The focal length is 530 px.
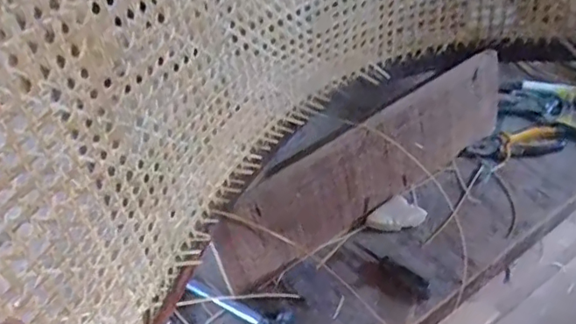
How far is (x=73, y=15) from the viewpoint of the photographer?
37.6 centimetres

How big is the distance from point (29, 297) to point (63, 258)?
0.119 feet

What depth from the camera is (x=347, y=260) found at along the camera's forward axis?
761mm

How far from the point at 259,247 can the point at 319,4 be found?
32.3 centimetres

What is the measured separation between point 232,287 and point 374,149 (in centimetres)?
26.9

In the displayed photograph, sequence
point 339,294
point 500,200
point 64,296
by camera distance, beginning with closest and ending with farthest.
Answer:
point 64,296 → point 339,294 → point 500,200

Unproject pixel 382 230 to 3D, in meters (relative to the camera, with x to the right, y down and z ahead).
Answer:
(0.138, 0.101, 0.778)

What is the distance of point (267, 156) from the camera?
711mm

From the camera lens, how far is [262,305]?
2.360 feet

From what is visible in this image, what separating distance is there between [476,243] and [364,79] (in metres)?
0.293

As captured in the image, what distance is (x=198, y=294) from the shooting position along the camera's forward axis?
0.734m

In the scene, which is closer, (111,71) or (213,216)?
(111,71)

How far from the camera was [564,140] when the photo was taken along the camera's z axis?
84.2 cm

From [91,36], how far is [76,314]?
21.2 cm

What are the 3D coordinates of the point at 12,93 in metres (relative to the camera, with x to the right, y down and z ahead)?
(-0.175, -0.044, 0.339)

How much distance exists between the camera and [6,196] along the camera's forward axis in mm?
342

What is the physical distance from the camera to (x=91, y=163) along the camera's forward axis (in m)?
0.411

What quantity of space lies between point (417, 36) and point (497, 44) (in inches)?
5.27

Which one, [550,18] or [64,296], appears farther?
[550,18]

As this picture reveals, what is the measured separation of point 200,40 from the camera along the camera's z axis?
0.520 m

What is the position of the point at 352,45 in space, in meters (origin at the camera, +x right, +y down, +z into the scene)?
(0.093, -0.168, 0.765)

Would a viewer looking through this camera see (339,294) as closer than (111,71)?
No

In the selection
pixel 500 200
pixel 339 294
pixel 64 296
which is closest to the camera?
pixel 64 296
